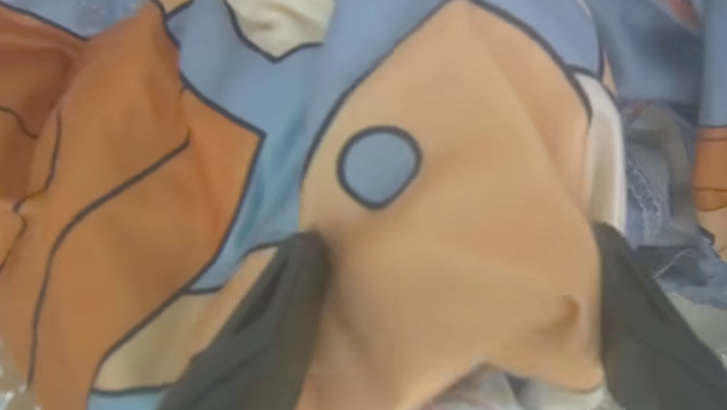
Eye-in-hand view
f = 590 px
- What is the distance between the camera and pixel [470, 27]?
- Maybe 10.1 cm.
- What is the distance between the camera and pixel [47, 173]?
- Maybe 15.3 cm.
- What is the distance between the camera and pixel [337, 168]?
- Maybe 10.5 cm.
- What is the distance between the camera and pixel [448, 45]?
- Maybe 10.1 cm.
